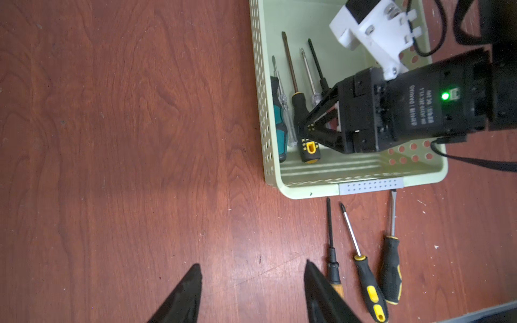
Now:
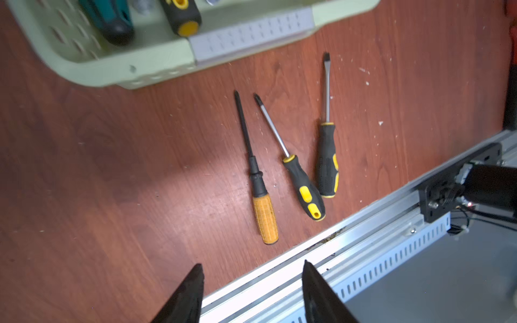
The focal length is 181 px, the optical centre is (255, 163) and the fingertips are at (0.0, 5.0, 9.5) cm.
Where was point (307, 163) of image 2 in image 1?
[372, 265]
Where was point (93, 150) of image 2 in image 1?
[234, 215]
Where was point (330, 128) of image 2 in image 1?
[395, 242]
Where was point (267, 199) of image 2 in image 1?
[341, 288]
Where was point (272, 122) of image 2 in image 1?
[350, 225]
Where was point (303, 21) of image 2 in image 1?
[398, 183]
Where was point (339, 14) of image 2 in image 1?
[419, 183]
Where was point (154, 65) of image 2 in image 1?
[320, 194]
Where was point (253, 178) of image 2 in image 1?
[331, 266]
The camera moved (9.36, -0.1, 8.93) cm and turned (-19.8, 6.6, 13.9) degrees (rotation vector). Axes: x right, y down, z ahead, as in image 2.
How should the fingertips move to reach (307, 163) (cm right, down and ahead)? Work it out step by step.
Match in image 1: (372, 265)
Lens distortion: small
Corrected for the turn = (372, 265) rotated by (19.8, -6.6, -13.9) degrees = (346, 167)
Disparity in x = 346 - 307 = 39 px
Pixels from centre = 346 - 255 = 91 px
Depth = (focal length · move right - pixels from centre · move ahead) / disparity = (181 · 9.36 - 91 · 8.93) / 39 = (1694.16 - 812.63) / 39 = 881.53 / 39 = 22.6 cm
Right of the camera = (x - centre x) · depth / focal length = (307 - 255) · 22.6 / 181 = 6.5 cm
Down from the camera = (y - centre y) · depth / focal length = (163 - 163) · 22.6 / 181 = 0.0 cm
Offset = (right, down, depth) - fingertips = (6.5, 0.0, 22.6) - (0.0, 5.0, 9.5) = (6.5, -5.0, 13.1) cm
Between the fingers? no
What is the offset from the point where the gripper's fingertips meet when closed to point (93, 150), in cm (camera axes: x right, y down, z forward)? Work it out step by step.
Match in image 1: (234, 215)
Lens distortion: small
Corrected for the turn = (234, 215) rotated by (19.8, -6.6, -13.9) degrees = (219, 158)
Disparity in x = 219 - 93 = 126 px
Pixels from centre = 219 - 255 = -36 px
Depth = (focal length · move right - pixels from centre · move ahead) / disparity = (181 · 9.36 - (-36) · 8.93) / 126 = (1694.16 - (-321.48)) / 126 = 2015.64 / 126 = 16.0 cm
Right of the camera = (x - centre x) · depth / focal length = (93 - 255) · 16.0 / 181 = -14.3 cm
Down from the camera = (y - centre y) · depth / focal length = (150 - 163) · 16.0 / 181 = -1.1 cm
Offset = (right, down, depth) - fingertips = (-14.3, -1.1, 16.0) - (0.0, 5.0, 9.5) = (-14.3, -6.1, 6.5) cm
Between the fingers? no
